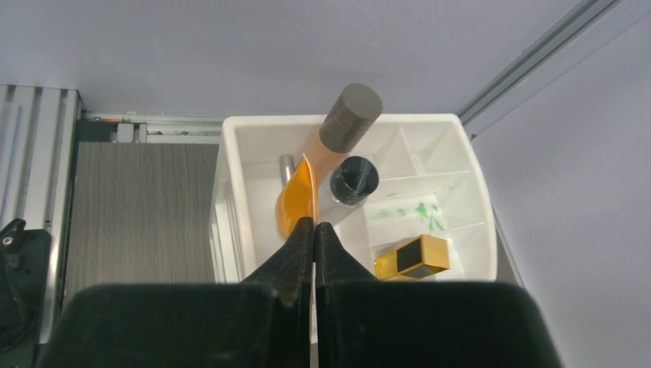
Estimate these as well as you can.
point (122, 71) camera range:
46.8 cm.
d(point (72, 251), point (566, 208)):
74.2 cm.
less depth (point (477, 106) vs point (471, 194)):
Point (471, 194).
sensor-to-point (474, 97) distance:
69.7 cm.
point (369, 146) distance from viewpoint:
33.0 cm.
